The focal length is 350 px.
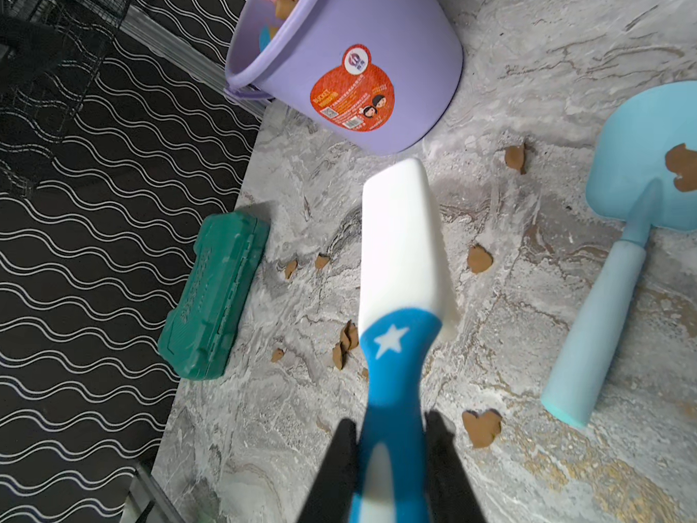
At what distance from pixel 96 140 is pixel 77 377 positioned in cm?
38.6

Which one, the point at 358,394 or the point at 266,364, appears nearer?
the point at 358,394

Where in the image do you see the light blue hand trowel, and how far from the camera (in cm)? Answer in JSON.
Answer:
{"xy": [660, 160], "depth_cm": 18.8}

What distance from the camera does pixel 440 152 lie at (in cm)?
34.6

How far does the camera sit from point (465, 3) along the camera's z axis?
0.385 metres

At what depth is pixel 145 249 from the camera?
0.717 meters

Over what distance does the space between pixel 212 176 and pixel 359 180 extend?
0.483 m

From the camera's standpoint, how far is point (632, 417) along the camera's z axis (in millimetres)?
179

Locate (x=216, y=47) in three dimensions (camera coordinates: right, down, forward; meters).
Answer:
(-0.274, -0.423, 0.745)

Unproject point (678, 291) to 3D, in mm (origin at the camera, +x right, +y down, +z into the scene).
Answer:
(187, 16, 176)

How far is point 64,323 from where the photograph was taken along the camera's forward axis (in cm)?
64.3

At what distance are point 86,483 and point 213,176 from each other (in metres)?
0.555

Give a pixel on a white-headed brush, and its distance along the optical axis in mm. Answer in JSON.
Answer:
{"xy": [399, 235], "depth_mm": 141}

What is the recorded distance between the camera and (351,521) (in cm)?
6.8

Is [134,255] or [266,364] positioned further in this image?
[134,255]

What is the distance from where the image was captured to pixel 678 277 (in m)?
0.178

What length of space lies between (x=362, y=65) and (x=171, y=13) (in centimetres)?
60.8

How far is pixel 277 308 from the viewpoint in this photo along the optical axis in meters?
0.500

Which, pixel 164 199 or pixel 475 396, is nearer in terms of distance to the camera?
pixel 475 396
